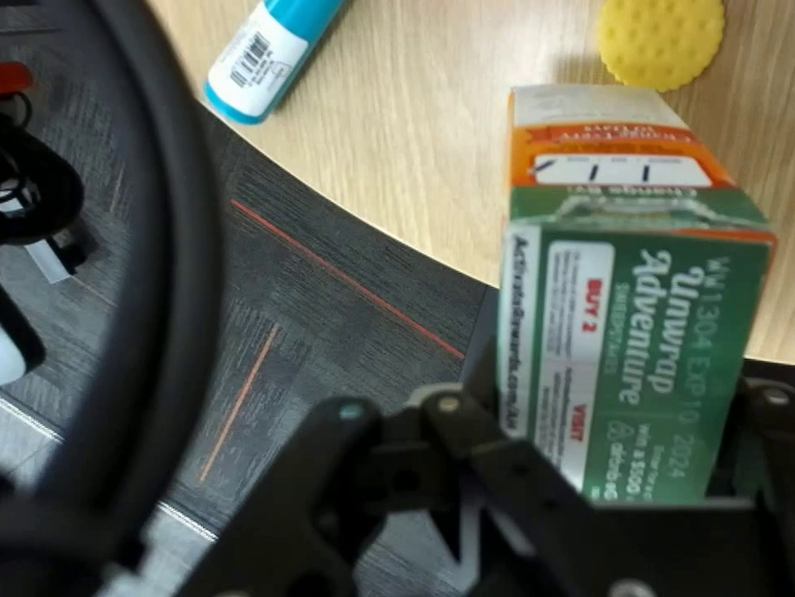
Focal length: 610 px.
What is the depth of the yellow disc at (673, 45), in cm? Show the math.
True span ≈ 4.6 cm
Opposite edges: (599, 45), (719, 45)
Span in pixels = 719 − 599 = 120 px
Depth = focal length × true span ÷ span in pixels = 610 × 4.6 ÷ 120 = 23.4 cm
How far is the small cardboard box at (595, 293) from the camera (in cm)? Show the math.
True span ≈ 4.8 cm
Opposite edges: (501, 288), (757, 302)
Span in pixels = √((757 − 501)² + (302 − 288)²) = 256 px
Depth = focal length × true span ÷ span in pixels = 610 × 4.8 ÷ 256 = 11.4 cm
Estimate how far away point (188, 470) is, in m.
1.62
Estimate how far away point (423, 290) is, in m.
1.21
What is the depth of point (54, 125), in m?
1.20
